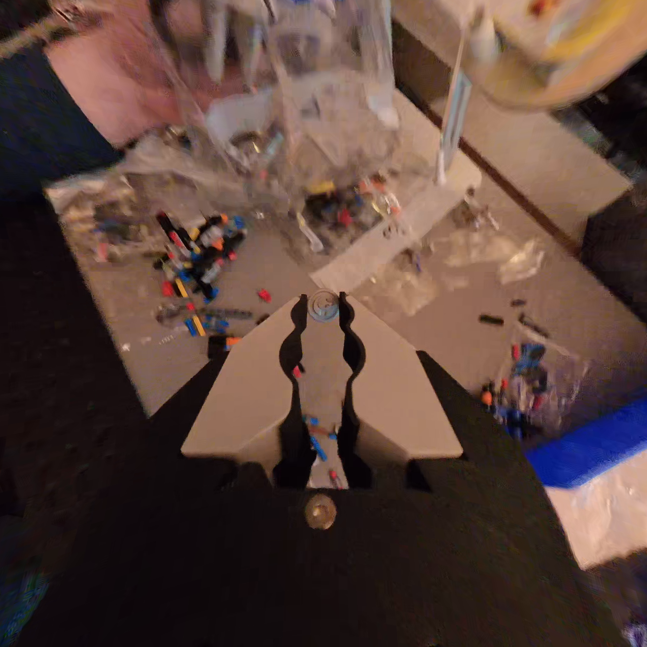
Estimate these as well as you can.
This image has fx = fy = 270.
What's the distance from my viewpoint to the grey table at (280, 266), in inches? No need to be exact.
It's about 12 in away.
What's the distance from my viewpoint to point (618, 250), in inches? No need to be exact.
It's about 12 in away.
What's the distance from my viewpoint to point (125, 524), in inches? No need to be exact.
It's about 2 in away.
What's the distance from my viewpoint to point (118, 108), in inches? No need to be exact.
It's about 10 in away.
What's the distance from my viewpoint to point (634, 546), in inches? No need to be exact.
It's about 9 in away.
